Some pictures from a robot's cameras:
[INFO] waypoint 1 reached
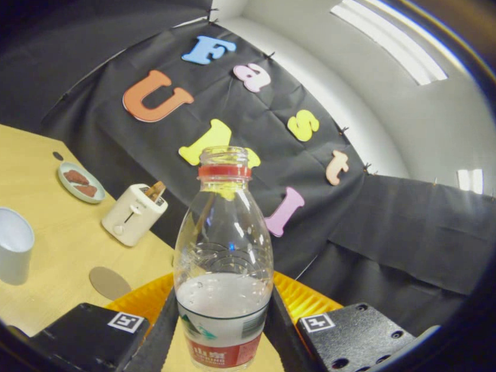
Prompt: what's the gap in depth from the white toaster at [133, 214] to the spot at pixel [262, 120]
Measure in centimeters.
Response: ~59.1 cm

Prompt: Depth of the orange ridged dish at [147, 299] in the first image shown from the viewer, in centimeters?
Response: ~8.2 cm

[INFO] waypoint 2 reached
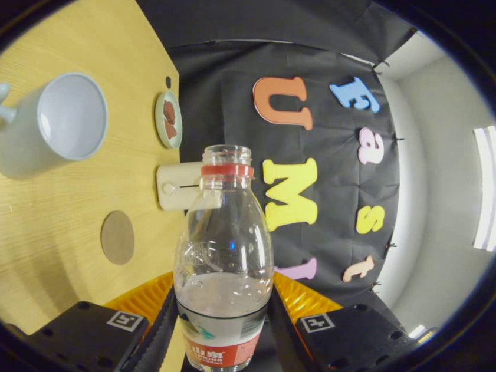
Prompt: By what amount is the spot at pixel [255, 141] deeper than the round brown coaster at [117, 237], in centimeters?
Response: ~56.8 cm

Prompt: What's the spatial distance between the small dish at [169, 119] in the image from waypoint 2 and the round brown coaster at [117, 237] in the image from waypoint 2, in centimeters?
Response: ~43.8 cm

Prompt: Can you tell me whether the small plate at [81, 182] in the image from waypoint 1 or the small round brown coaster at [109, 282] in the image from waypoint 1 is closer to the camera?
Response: the small round brown coaster

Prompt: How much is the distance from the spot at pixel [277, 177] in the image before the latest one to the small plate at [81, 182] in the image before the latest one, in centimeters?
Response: ~91.6 cm

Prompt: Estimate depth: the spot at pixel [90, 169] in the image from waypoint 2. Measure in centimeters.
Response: ~21.1 cm

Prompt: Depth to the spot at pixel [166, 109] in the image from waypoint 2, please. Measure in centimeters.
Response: ~51.0 cm

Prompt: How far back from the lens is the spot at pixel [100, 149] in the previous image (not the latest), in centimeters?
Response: ~66.6 cm

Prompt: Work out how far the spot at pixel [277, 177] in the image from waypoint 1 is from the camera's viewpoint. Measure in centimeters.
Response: ~104.2 cm

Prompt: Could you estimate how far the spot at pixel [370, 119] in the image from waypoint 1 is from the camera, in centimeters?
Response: ~166.7 cm

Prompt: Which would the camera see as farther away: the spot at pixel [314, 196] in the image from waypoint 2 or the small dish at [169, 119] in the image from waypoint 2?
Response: the spot at pixel [314, 196] in the image from waypoint 2

